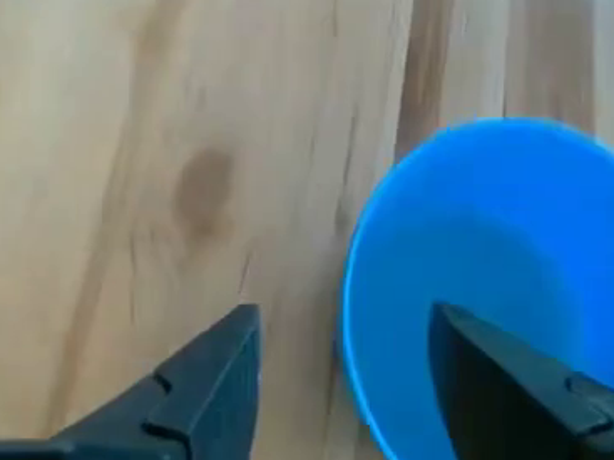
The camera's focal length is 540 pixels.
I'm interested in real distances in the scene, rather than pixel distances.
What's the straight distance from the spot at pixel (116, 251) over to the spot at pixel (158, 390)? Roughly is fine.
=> around 11cm
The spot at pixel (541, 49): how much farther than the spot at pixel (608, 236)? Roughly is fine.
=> around 5cm
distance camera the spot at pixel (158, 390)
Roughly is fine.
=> around 7cm
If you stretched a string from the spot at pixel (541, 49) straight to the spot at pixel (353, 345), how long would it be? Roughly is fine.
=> around 15cm
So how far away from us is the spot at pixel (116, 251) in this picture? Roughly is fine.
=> around 17cm
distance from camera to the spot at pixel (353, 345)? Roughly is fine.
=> around 17cm
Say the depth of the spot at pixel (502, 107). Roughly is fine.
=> around 22cm
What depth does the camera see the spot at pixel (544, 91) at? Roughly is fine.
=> around 22cm
